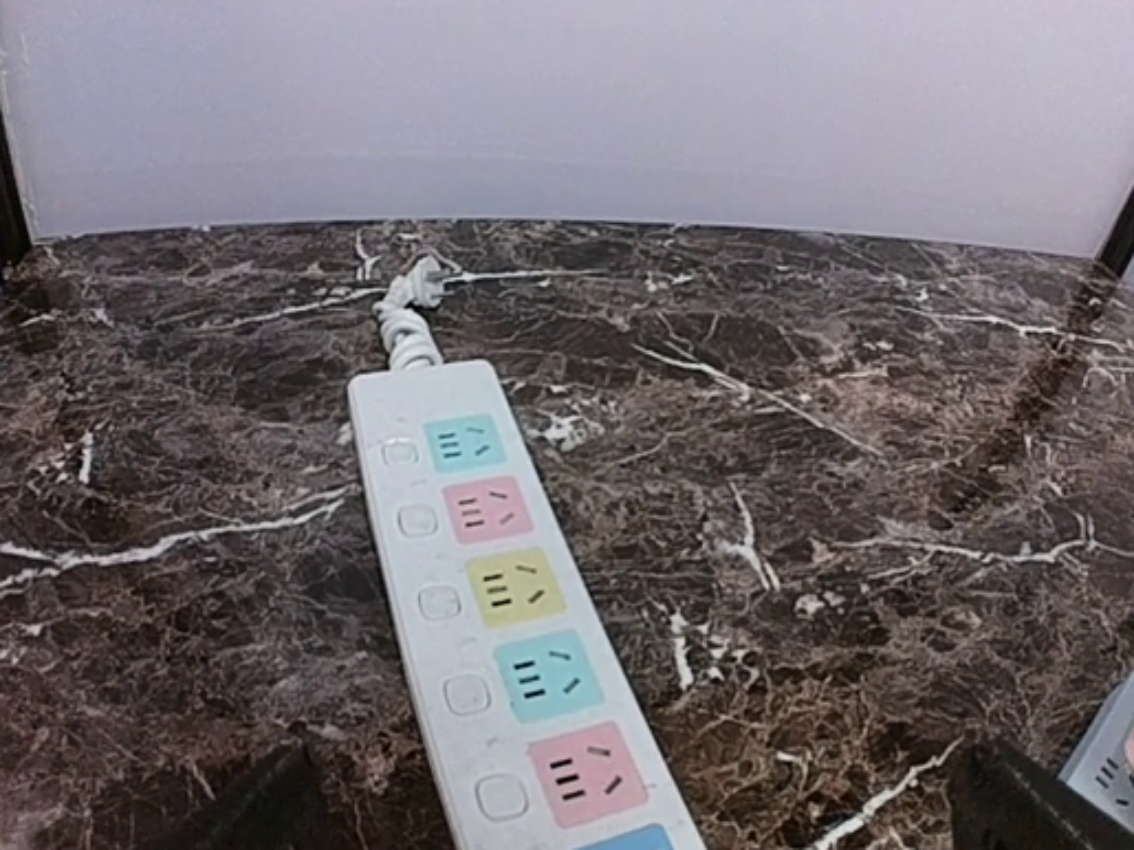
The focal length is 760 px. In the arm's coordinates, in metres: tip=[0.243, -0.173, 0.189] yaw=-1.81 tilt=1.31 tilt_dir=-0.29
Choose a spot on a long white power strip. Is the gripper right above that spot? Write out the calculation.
Long white power strip: pixel (569, 818)
Where the gripper would land: below the picture
Offset right in the picture ≈ 0.005 m
Offset up in the picture ≈ 0.048 m
Picture right, in the arm's axes = (cos(yaw), sin(yaw)) = (cos(-1.81), sin(-1.81)) = (-0.237, -0.972)
Picture up, in the arm's axes = (-sin(yaw), cos(yaw)) = (0.972, -0.237)
Move = offset right * picture right + offset up * picture up = 0.005 * (-0.237, -0.972) + 0.048 * (0.972, -0.237) = (0.045, -0.016) m
Goal = tip + move = (0.243, -0.173) + (0.045, -0.016) = (0.288, -0.189) m
Distance to move = sqrt(0.045^2 + (-0.016)^2) = 0.048 m
Lined up (within 0.02 m)? 0.048 >= 0.02, so no
